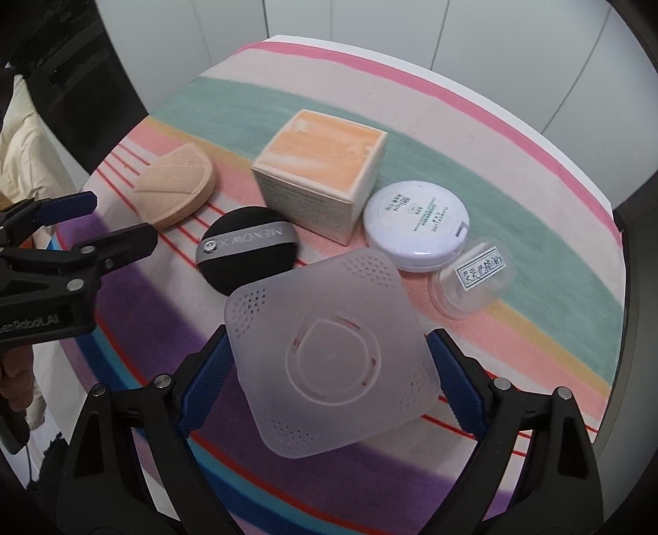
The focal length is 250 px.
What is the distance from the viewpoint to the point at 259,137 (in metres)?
0.17

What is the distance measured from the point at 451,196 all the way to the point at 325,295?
0.299 feet

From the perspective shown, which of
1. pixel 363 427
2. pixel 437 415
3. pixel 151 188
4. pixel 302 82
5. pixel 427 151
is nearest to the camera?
pixel 363 427

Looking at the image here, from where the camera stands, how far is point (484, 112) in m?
0.20

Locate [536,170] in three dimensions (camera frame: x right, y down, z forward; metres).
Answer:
(0.199, -0.086, 0.172)

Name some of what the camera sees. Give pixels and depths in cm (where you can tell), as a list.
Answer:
- orange-topped box (321, 165): 10.6 cm
- white compact (415, 224): 12.6 cm
- frosted square plastic case (329, 362): 9.6 cm
- small clear dome case (473, 280)
- black round puff (247, 256): 12.4 cm

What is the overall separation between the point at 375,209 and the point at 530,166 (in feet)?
0.60

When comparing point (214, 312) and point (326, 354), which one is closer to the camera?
point (326, 354)

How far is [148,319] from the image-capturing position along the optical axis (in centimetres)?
12.4

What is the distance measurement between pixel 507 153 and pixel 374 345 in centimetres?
21.2

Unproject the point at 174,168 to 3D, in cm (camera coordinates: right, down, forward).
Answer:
(-10.8, -6.3, 14.4)

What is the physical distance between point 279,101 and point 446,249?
0.610 feet

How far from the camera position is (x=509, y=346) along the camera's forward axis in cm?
11.9

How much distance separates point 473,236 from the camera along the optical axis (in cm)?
14.5

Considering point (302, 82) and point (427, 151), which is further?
point (302, 82)

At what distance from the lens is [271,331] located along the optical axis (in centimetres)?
9.9

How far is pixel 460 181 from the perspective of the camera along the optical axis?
0.16 meters

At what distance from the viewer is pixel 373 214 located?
130 millimetres
